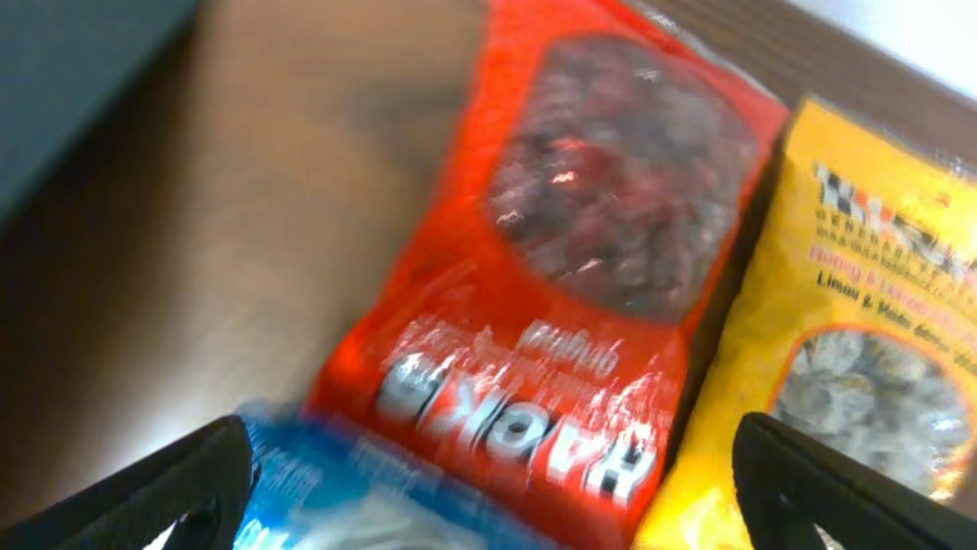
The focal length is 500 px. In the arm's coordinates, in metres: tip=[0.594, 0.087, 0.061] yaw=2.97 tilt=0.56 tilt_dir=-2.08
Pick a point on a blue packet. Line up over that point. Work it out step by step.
Blue packet: pixel (347, 495)
Spot straight below the gripper: (453, 415)
Offset right in the picture ≈ -0.027 m
Offset up in the picture ≈ -0.016 m
Picture right, in the arm's axes = (cos(yaw), sin(yaw)) = (cos(2.97), sin(2.97)) = (-0.985, 0.171)
Picture up, in the arm's axes = (-sin(yaw), cos(yaw)) = (-0.171, -0.985)
Move = offset right × picture right + offset up × picture up = -0.027 × (-0.985, 0.171) + (-0.016) × (-0.171, -0.985) = (0.029, 0.011) m
Target = tip + move = (0.594, 0.087) + (0.029, 0.011) = (0.623, 0.098) m
Length of the move = √(0.029² + 0.011²) = 0.031 m
Lined up already (within 0.02 m)? 0.031 ≥ 0.02, so no
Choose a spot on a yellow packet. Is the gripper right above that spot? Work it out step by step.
Yellow packet: pixel (846, 358)
Spot straight below the gripper: (453, 415)
Offset right in the picture ≈ 0.123 m
Offset up in the picture ≈ 0.015 m
Picture right, in the arm's axes = (cos(yaw), sin(yaw)) = (cos(2.97), sin(2.97)) = (-0.985, 0.171)
Picture up, in the arm's axes = (-sin(yaw), cos(yaw)) = (-0.171, -0.985)
Move = offset right × picture right + offset up × picture up = 0.123 × (-0.985, 0.171) + 0.015 × (-0.171, -0.985) = (-0.124, 0.006) m
Target = tip + move = (0.594, 0.087) + (-0.124, 0.006) = (0.470, 0.093) m
Length of the move = √((-0.124)² + 0.006²) = 0.124 m
Lined up (within 0.02 m)? 0.124 ≥ 0.02, so no
